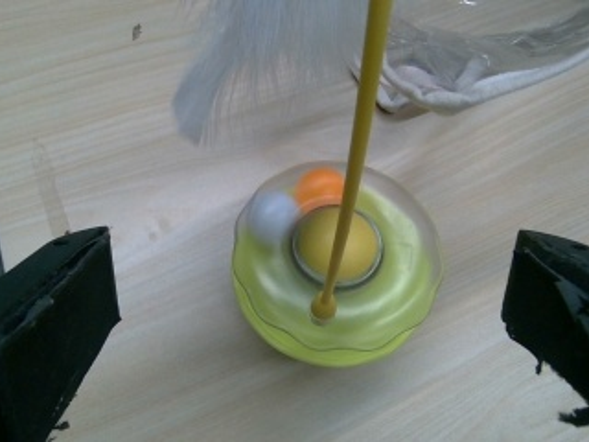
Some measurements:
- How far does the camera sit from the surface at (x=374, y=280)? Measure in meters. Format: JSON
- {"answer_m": 0.158}
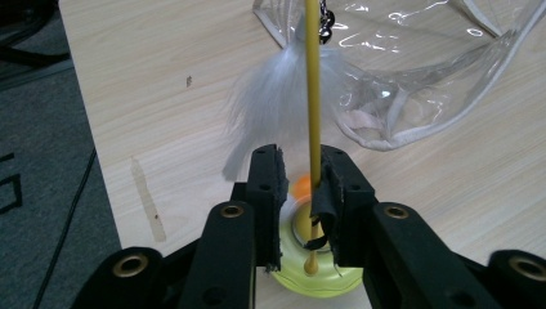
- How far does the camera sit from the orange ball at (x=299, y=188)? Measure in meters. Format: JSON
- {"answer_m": 0.211}
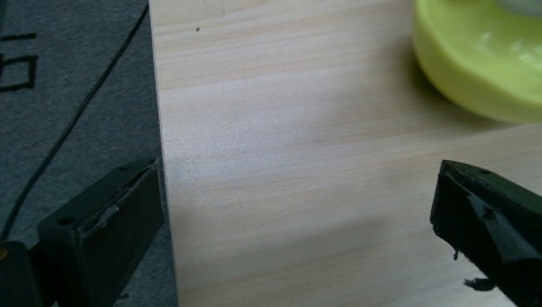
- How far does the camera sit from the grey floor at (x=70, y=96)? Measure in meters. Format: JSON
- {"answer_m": 0.802}
